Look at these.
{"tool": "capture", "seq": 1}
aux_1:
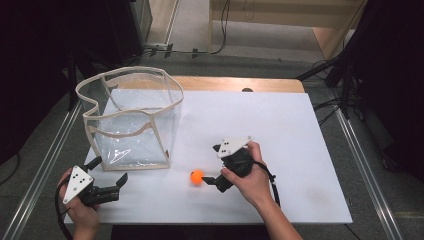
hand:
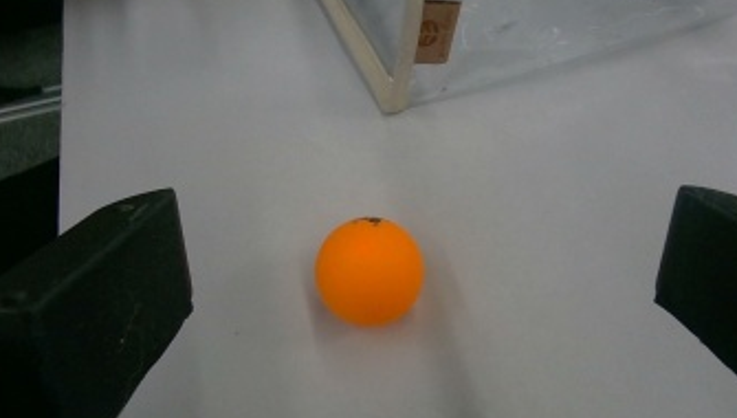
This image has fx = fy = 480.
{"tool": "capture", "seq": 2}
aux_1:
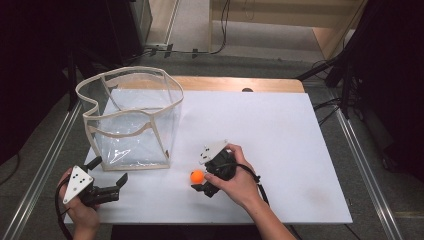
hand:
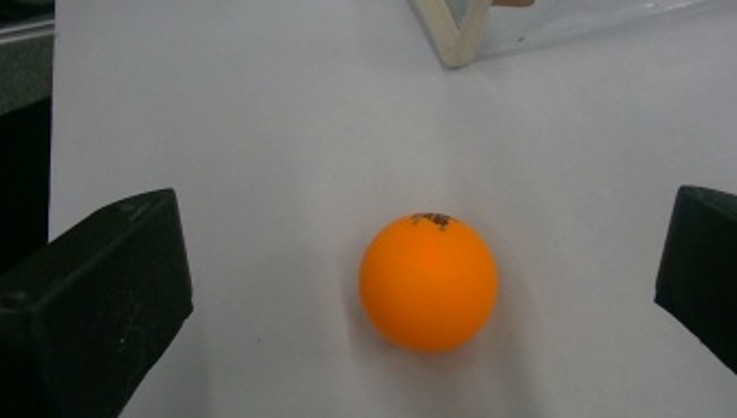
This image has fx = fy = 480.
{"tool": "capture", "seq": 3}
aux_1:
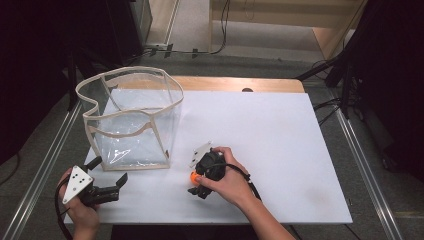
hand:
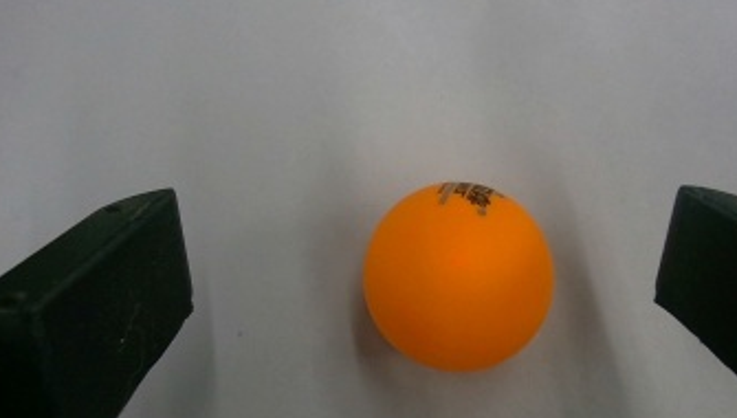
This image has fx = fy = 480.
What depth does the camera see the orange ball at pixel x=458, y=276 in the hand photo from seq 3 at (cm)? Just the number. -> 9.0
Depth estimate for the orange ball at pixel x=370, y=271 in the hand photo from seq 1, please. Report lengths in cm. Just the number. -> 16.6
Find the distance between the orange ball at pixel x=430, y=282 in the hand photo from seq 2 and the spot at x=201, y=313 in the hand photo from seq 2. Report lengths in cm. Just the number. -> 8.1
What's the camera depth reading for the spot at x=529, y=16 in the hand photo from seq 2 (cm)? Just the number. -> 20.5
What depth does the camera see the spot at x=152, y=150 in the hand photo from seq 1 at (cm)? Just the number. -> 24.0
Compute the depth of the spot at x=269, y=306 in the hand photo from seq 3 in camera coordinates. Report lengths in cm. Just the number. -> 12.6
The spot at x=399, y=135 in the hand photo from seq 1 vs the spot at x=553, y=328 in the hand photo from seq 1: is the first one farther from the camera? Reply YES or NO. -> YES
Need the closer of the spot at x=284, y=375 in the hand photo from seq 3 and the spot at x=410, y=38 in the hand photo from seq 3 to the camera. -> spot at x=284, y=375 in the hand photo from seq 3
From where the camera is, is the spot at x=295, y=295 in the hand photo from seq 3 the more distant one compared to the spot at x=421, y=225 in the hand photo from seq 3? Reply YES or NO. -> YES
